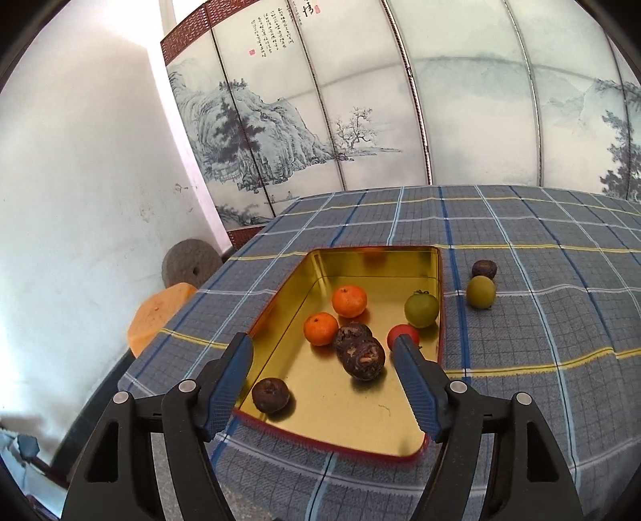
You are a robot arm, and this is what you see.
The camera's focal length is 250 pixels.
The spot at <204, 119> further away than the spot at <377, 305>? Yes
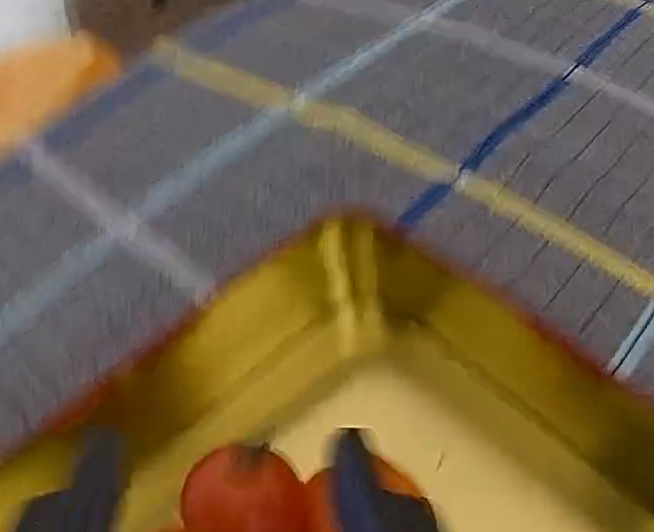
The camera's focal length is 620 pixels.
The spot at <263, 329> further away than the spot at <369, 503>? Yes
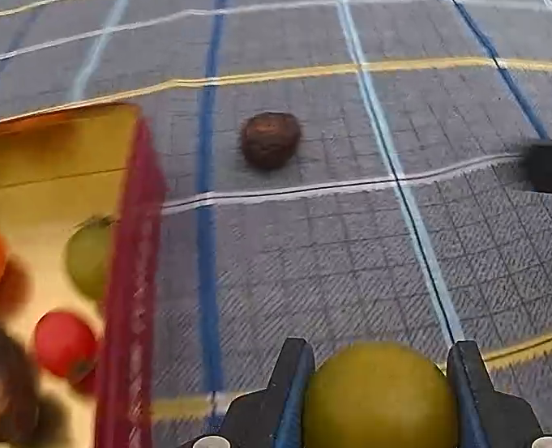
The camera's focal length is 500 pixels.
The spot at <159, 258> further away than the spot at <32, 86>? No
